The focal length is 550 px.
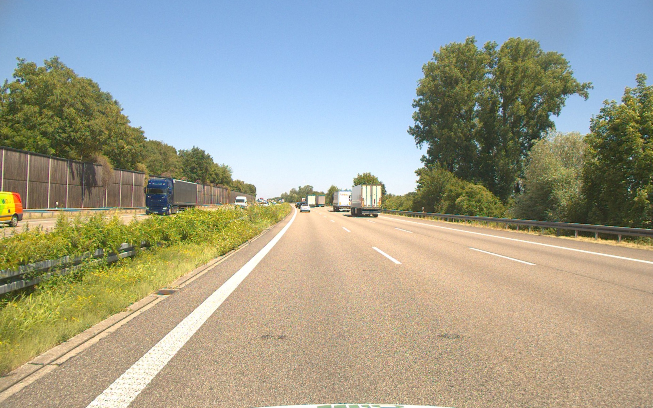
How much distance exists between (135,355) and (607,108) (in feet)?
96.8

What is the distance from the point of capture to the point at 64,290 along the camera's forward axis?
7804mm

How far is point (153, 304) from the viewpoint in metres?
8.83

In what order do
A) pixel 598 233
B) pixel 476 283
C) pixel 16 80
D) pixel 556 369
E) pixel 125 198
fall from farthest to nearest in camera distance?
pixel 125 198 → pixel 16 80 → pixel 598 233 → pixel 476 283 → pixel 556 369

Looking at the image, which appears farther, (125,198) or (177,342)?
(125,198)

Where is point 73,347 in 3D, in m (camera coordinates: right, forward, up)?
(-2.84, 6.04, -1.54)

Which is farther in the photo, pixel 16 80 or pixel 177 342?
pixel 16 80

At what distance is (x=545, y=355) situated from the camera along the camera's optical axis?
5832 millimetres

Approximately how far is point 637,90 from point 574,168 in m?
8.83

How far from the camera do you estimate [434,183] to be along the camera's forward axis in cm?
7242

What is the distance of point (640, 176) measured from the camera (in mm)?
27545

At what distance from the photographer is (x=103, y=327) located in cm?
700

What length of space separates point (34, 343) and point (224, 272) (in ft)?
22.9

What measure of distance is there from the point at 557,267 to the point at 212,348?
36.4 feet

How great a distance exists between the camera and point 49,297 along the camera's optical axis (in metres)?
7.40

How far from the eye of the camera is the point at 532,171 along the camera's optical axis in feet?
129

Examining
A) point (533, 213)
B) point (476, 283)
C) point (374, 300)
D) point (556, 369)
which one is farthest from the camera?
point (533, 213)

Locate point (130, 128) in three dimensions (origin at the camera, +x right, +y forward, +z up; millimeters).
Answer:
(-28278, 77269, 9729)

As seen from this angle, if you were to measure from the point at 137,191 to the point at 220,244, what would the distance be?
64434 mm

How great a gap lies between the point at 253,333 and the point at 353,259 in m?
9.27

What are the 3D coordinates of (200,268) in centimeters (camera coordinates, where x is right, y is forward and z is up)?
(-327, 1371, -160)

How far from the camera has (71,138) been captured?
58.5 metres
